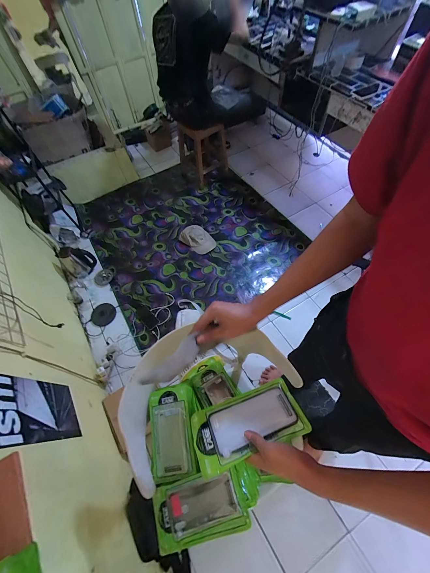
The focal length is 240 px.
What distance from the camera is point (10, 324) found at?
820 mm

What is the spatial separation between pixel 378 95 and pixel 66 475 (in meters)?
1.901

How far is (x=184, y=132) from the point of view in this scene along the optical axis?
77.41 inches

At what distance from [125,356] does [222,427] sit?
1019 mm

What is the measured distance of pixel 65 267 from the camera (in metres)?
1.544

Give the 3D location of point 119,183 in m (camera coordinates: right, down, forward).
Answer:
(-0.773, -0.839, 1.937)

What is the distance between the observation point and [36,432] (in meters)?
0.689

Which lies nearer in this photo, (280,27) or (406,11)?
(406,11)

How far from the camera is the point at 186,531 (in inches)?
20.82

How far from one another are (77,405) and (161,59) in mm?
1788

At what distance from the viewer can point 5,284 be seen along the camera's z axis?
2.975ft

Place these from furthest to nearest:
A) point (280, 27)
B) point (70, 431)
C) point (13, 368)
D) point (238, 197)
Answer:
point (238, 197)
point (280, 27)
point (70, 431)
point (13, 368)

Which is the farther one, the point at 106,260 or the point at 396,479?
the point at 106,260

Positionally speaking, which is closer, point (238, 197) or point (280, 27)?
point (280, 27)

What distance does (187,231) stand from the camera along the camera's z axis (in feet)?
5.547

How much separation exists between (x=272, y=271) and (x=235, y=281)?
0.864 ft

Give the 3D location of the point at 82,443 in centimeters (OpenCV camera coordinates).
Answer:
(-48.8, 57.6, 87.6)

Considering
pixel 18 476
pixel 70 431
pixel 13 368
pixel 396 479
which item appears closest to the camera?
pixel 396 479

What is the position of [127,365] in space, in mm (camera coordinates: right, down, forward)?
(-485, 434, 1315)

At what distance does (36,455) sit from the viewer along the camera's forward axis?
65.1 centimetres

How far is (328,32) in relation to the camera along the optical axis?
1149 mm

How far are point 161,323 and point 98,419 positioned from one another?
0.561 metres

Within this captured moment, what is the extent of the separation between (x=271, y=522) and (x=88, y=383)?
998 mm
